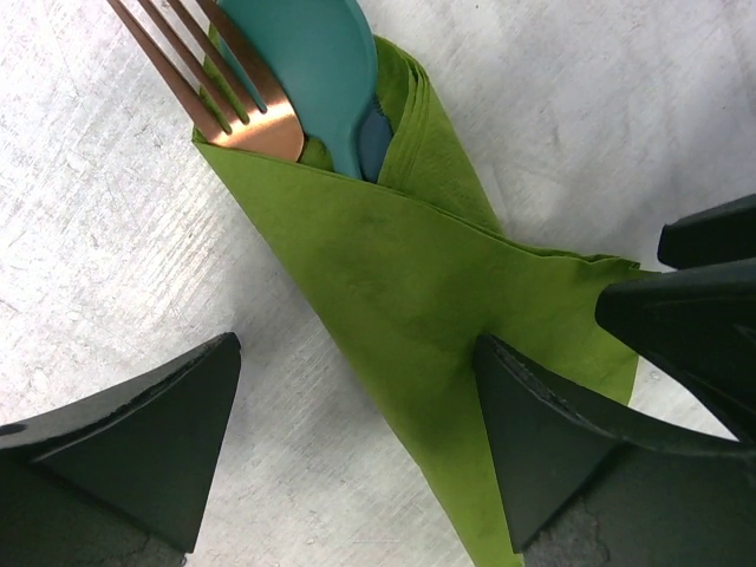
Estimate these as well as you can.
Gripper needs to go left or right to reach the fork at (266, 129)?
Left
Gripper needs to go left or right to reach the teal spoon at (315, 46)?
Left
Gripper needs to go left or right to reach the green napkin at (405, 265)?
Right
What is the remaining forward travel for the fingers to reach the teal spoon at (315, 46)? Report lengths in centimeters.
4 centimeters
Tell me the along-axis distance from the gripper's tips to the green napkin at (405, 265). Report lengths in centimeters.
1 centimeter
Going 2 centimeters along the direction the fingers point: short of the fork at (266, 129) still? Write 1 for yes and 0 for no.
1
